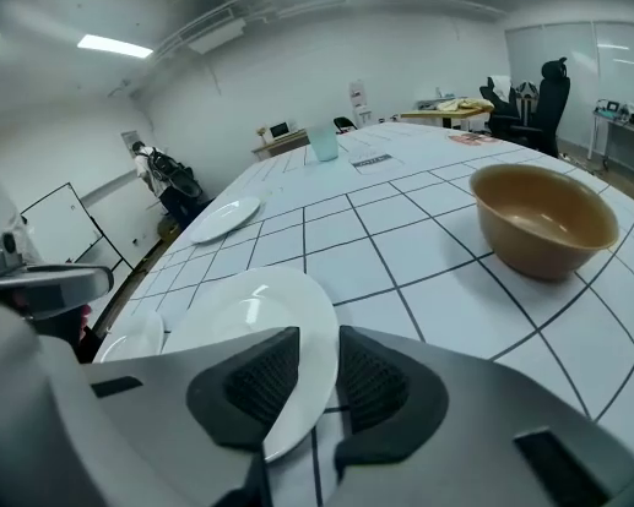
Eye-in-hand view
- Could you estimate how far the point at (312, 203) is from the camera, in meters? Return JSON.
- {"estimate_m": 0.28}
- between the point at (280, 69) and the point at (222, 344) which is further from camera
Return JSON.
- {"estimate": "point at (280, 69)"}
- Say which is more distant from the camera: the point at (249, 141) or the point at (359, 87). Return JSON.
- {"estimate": "point at (249, 141)"}
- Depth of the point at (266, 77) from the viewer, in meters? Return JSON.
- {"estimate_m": 2.42}
